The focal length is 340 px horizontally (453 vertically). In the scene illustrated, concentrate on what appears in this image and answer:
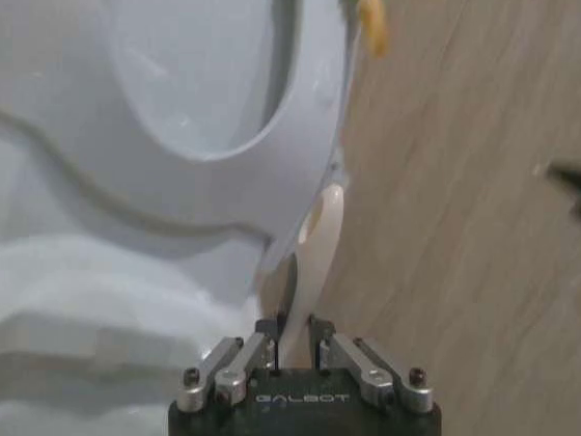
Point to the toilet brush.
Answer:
(314, 252)

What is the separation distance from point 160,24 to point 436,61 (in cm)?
58.5

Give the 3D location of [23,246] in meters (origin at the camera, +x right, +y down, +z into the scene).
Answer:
(-0.244, 0.019, 0.295)

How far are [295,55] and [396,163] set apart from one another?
405 mm

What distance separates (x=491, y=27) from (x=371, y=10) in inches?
14.35

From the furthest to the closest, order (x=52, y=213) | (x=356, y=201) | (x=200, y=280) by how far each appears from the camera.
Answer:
(x=356, y=201) > (x=200, y=280) > (x=52, y=213)

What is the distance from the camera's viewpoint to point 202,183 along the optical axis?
34.3cm

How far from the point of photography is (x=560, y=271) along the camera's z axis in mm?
489

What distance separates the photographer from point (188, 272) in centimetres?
38.3

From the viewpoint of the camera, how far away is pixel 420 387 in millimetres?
115

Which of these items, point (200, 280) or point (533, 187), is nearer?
point (200, 280)

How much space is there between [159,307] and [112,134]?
0.143m

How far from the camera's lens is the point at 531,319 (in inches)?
19.57

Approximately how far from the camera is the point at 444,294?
1.935 ft

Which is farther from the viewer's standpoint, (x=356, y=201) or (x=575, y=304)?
(x=356, y=201)

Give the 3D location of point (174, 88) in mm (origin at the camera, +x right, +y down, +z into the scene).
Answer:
(-123, -102, 351)

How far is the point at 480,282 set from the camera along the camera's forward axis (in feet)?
1.822

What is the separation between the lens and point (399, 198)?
69.4 cm
